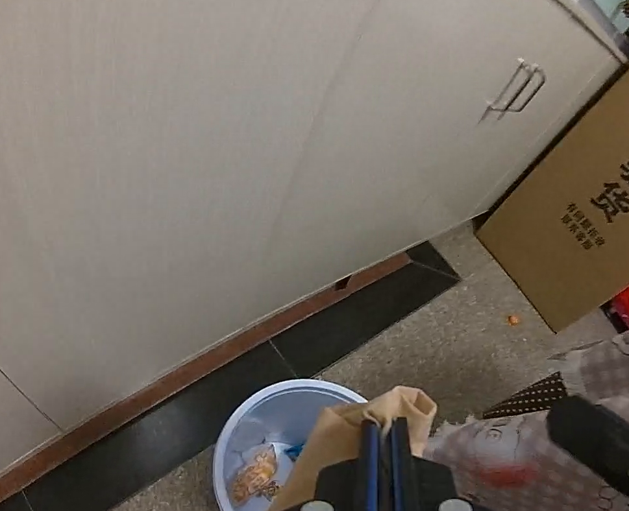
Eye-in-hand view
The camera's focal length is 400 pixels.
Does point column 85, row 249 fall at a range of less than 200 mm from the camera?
no

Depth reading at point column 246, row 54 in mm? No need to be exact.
Its depth is about 270 mm.

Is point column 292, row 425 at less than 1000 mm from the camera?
yes

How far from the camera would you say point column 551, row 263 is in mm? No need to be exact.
1054 mm.

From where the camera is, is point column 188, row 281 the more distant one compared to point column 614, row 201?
no

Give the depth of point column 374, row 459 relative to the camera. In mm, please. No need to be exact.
The camera is 92 mm from point column 374, row 459.

